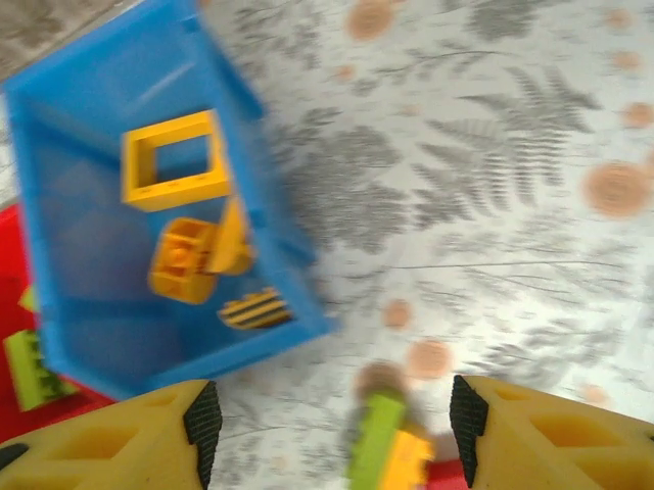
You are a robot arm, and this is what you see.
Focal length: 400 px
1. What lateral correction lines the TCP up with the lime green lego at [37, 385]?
The left/right displacement of the lime green lego at [37, 385] relative to the tool tip is 23.7 cm to the left.
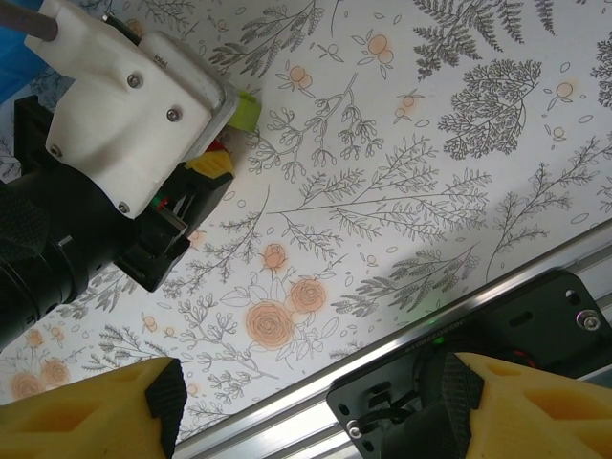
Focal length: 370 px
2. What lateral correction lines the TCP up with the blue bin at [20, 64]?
The left/right displacement of the blue bin at [20, 64] relative to the tool tip is 20.4 cm to the left.
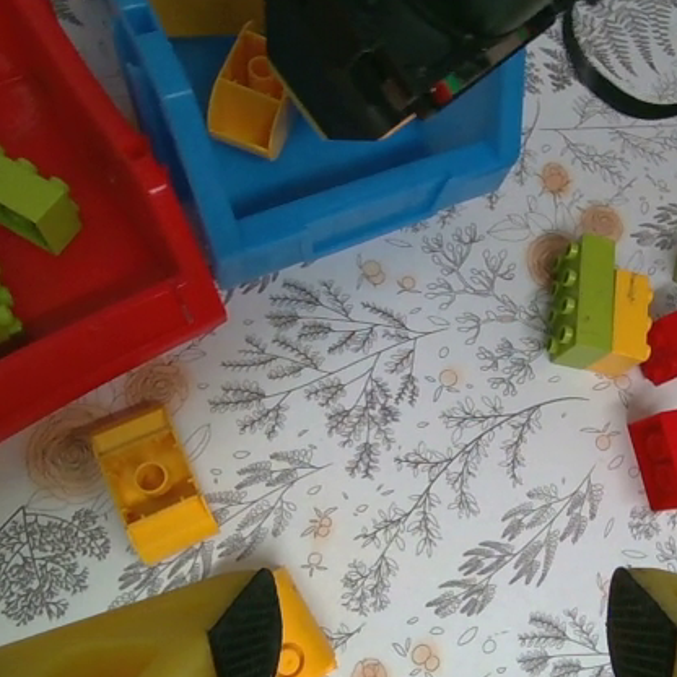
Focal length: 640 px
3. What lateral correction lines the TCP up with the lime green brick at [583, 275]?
The left/right displacement of the lime green brick at [583, 275] relative to the tool tip is 7.5 cm to the right.
